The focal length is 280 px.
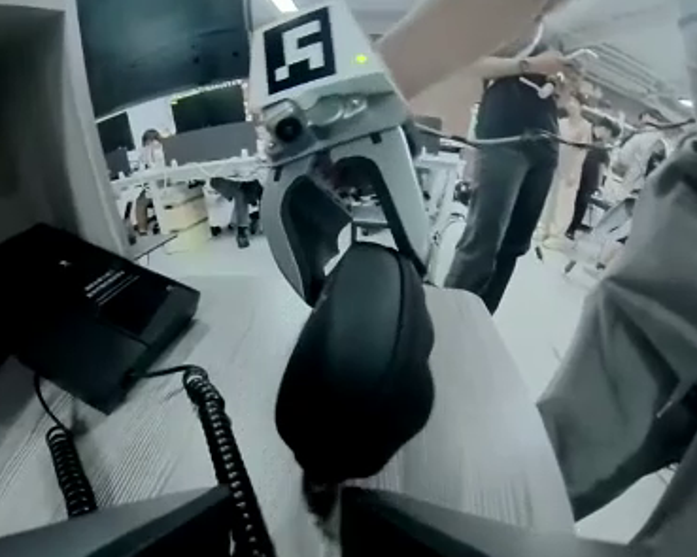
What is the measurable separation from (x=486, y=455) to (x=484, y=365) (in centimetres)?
7.3

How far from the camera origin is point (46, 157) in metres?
0.166

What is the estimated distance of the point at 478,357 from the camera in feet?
0.643

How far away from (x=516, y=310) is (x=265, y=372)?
6.633 feet

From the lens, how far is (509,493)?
107 millimetres

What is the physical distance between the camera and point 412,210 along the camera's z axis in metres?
0.177

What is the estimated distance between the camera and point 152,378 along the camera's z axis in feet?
0.489

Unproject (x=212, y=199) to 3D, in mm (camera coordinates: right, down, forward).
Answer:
(-1389, -899, 2832)

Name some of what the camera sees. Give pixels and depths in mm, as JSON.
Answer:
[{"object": "desk", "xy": [505, 421], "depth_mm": 146}]

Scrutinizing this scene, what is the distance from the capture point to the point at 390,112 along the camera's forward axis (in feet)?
0.604

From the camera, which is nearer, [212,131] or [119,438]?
[119,438]

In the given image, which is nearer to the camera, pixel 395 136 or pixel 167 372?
pixel 167 372

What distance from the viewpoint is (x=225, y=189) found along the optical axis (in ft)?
8.208

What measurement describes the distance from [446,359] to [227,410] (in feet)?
0.485

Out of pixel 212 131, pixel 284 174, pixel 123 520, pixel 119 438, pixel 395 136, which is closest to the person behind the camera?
pixel 123 520

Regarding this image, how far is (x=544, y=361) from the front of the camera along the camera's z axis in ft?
4.555

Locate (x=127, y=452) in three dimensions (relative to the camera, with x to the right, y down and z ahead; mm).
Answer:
(-114, 88, 101)

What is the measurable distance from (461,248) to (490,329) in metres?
1.186
